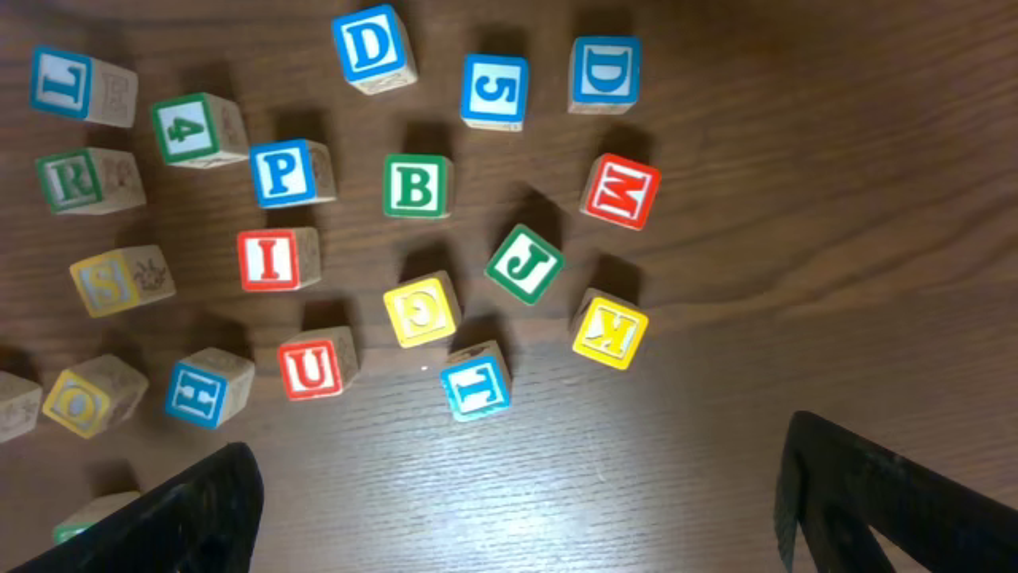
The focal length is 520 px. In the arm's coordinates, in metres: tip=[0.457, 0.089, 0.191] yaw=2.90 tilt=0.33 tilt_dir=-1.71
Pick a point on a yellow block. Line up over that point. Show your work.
Yellow block: pixel (610, 335)
Going straight down, the gripper lands at: (519, 312)
Gap right in the image ≈ 0.046 m
Gap up in the image ≈ -0.007 m
Image right, in the arm's axes = (cos(yaw), sin(yaw)) = (cos(2.90), sin(2.90)) = (-0.971, 0.239)
Image up, in the arm's axes = (-sin(yaw), cos(yaw)) = (-0.239, -0.971)
Move = gap right × image right + gap up × image up = 0.046 × (-0.971, 0.239) + (-0.007) × (-0.239, -0.971) = (-0.043, 0.018) m
Target = tip + move = (0.457, 0.089) + (-0.043, 0.018) = (0.414, 0.107) m
Length of the move = √((-0.043)² + 0.018²) = 0.047 m
Lined up before the move (within 0.02 m)? 0.047 ≥ 0.02, so no
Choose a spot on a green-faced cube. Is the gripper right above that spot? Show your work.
Green-faced cube: pixel (199, 121)
Going straight down, the gripper lands at: (519, 312)
Gap right in the image ≈ -0.157 m
Gap up in the image ≈ 0.098 m
Image right, in the arm's axes = (cos(yaw), sin(yaw)) = (cos(2.90), sin(2.90)) = (-0.971, 0.239)
Image up, in the arm's axes = (-sin(yaw), cos(yaw)) = (-0.239, -0.971)
Move = gap right × image right + gap up × image up = -0.157 × (-0.971, 0.239) + 0.098 × (-0.239, -0.971) = (0.129, -0.133) m
Target = tip + move = (0.457, 0.089) + (0.129, -0.133) = (0.586, -0.044) m
Length of the move = √(0.129² + (-0.133)²) = 0.185 m
Lined up (within 0.02 m)? 0.185 ≥ 0.02, so no
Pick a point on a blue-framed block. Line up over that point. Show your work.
Blue-framed block: pixel (80, 62)
Going straight down, the gripper lands at: (519, 312)
Gap right in the image ≈ -0.216 m
Gap up in the image ≈ 0.127 m
Image right, in the arm's axes = (cos(yaw), sin(yaw)) = (cos(2.90), sin(2.90)) = (-0.971, 0.239)
Image up, in the arm's axes = (-sin(yaw), cos(yaw)) = (-0.239, -0.971)
Move = gap right × image right + gap up × image up = -0.216 × (-0.971, 0.239) + 0.127 × (-0.239, -0.971) = (0.179, -0.175) m
Target = tip + move = (0.457, 0.089) + (0.179, -0.175) = (0.636, -0.086) m
Length of the move = √(0.179² + (-0.175)²) = 0.250 m
Lined up before the move (within 0.02 m)? 0.250 ≥ 0.02, so no
